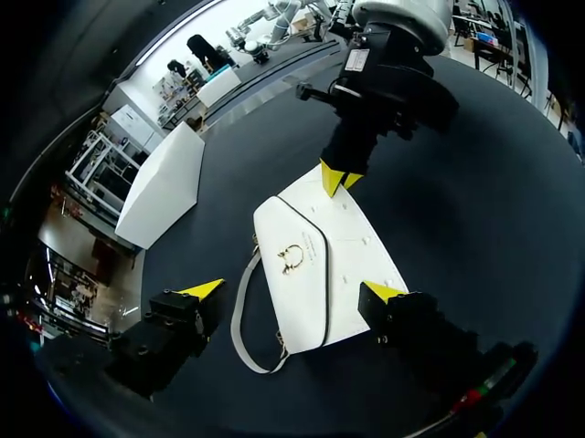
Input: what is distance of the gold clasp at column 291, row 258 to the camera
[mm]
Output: 209 mm
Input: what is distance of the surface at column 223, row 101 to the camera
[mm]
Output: 1050 mm
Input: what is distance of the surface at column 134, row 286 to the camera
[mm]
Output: 2102 mm
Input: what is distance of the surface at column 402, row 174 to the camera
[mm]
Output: 256 mm
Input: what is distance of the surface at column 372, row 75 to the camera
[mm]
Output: 109 mm
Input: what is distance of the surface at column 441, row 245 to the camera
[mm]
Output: 184 mm
